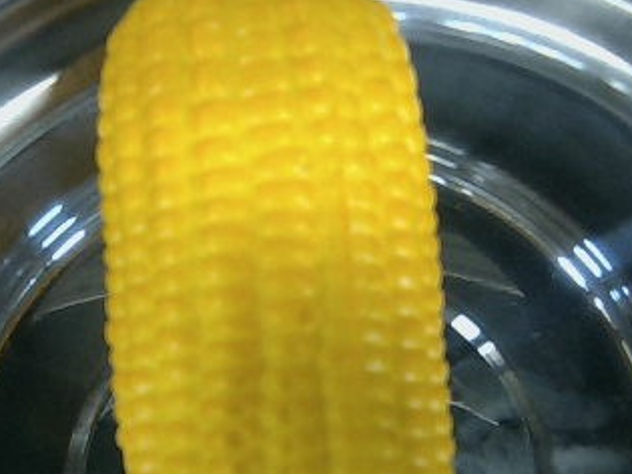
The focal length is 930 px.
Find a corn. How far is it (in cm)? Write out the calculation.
Position in the image: (277, 334)
Endpoints: (112, 386), (445, 363)
Apparent size = √((445 − 112)² + (386 − 363)²) = 334 px
True size ≈ 4.7 cm
Depth = focal length × true size ÷ apparent size = 930 × 4.7 ÷ 334 = 13.1 cm
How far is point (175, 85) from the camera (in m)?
0.13
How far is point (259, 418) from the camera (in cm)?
12.1
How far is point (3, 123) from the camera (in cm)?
17.5
